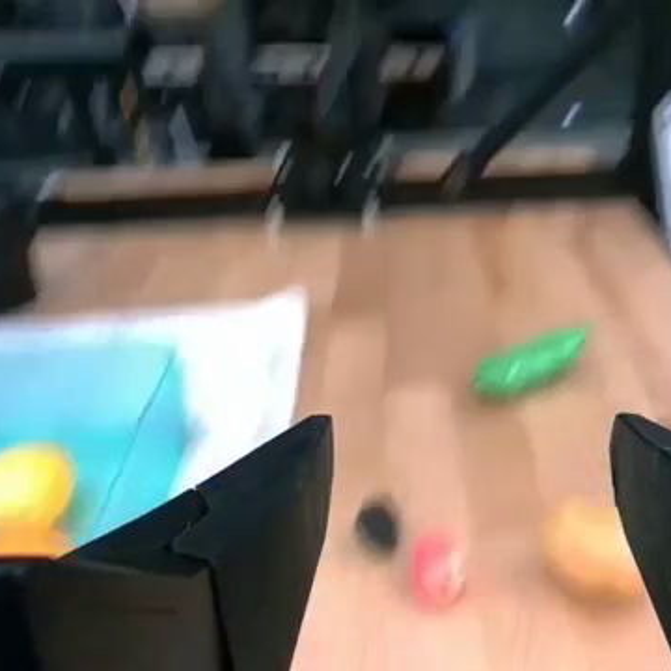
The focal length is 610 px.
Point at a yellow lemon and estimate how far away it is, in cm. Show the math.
Location: (19, 487)
Edge pixels: (12, 448), (18, 528)
Apparent size = sqrt((18 - 12)**2 + (528 - 448)**2) = 80 px
Real size ~ 4.3 cm
Distance = focal length * real size / apparent size = 610 * 4.3 / 80 = 32.8 cm
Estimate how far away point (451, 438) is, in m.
0.398
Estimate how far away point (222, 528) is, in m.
0.068
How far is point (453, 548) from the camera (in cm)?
30.7
